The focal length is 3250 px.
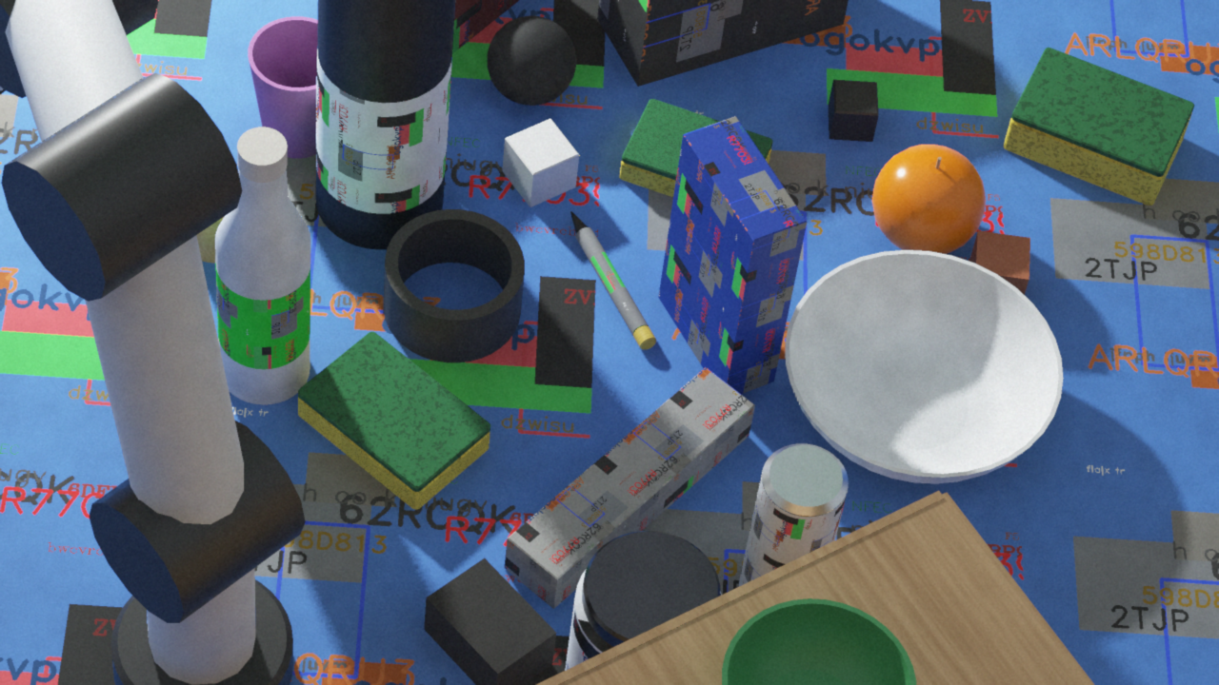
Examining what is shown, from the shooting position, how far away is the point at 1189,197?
231.0 cm

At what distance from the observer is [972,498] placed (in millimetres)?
2142

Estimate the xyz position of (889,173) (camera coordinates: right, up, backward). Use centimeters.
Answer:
(19.1, 11.6, -222.4)

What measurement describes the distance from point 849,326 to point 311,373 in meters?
0.362

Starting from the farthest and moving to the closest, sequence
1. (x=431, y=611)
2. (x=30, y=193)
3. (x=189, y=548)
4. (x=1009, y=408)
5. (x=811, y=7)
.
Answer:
(x=811, y=7) → (x=1009, y=408) → (x=431, y=611) → (x=189, y=548) → (x=30, y=193)

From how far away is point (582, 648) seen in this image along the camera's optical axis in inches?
77.15

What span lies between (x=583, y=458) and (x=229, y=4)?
460 mm

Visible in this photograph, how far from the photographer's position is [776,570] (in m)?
1.724

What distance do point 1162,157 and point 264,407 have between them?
0.653 m

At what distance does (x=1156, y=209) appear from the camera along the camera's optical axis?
2.300 metres

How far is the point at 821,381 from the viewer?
2.171 meters

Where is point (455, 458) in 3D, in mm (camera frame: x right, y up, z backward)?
(-99, -75, -2097)

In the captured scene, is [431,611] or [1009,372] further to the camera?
[1009,372]

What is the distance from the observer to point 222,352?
83.49 inches

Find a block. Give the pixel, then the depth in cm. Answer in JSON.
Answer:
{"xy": [489, 628], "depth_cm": 200.9}

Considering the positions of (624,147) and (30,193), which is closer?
(30,193)

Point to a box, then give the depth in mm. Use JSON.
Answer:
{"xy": [629, 485], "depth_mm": 2082}

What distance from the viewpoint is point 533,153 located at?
88.08 inches

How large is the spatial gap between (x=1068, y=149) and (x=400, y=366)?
0.509 m
